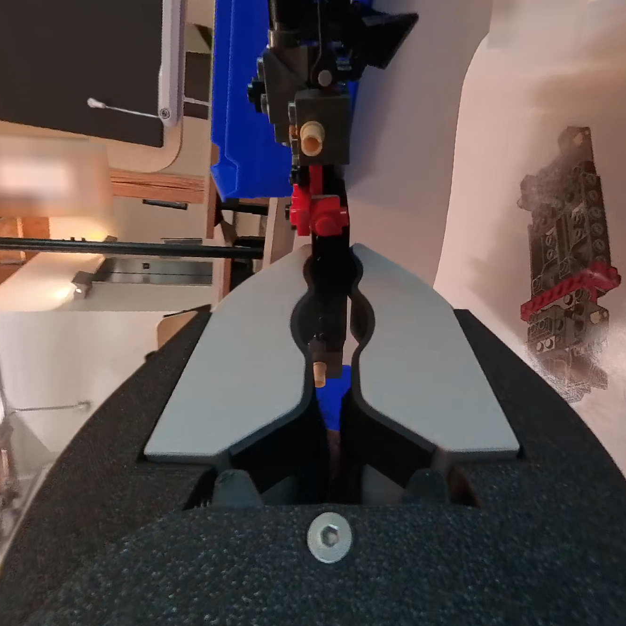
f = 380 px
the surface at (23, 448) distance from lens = 521 cm
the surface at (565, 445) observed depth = 6 cm
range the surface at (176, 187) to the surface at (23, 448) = 458 cm
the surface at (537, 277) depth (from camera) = 14 cm
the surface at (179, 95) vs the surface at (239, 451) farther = the surface at (179, 95)
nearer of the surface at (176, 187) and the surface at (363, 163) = the surface at (363, 163)
